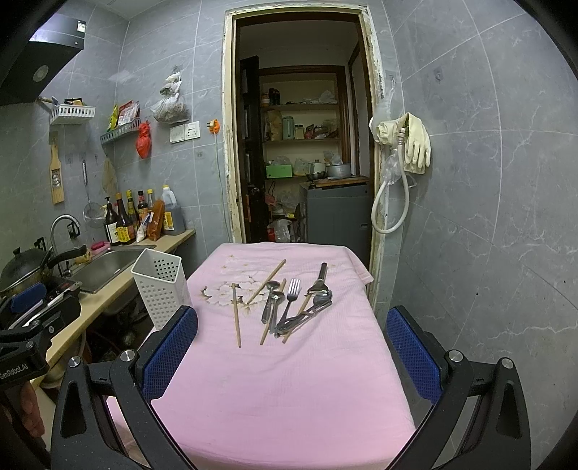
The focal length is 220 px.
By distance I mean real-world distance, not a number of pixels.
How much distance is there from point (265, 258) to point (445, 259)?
633 mm

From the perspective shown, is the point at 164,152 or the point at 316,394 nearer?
the point at 316,394

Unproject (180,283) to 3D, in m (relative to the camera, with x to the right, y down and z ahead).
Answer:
(-0.203, 0.073, 0.371)

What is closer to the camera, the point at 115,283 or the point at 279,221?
the point at 115,283

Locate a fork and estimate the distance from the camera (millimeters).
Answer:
(291,297), 520 millimeters

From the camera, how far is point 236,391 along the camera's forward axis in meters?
0.278

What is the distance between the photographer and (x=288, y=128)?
6.779 feet

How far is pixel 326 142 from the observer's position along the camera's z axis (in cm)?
216.3

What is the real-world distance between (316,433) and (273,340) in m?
0.204

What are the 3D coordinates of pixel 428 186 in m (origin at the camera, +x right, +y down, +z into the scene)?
(0.545, -0.226, 0.734)

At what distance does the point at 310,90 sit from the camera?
195.2 centimetres

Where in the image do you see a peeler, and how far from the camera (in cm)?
(320, 282), 57.2 cm

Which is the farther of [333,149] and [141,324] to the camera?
[333,149]

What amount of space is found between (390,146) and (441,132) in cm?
32.6

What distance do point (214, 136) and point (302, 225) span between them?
97.3cm

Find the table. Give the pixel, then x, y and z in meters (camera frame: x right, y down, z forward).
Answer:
[289, 398], at (-0.002, 0.226, 0.269)

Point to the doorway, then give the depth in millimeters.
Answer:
(300, 145), 2185 millimeters

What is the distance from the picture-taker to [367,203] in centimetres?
139.4

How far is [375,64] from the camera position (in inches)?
29.72

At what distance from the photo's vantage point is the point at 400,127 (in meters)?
0.722

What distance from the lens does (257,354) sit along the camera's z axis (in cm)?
35.5
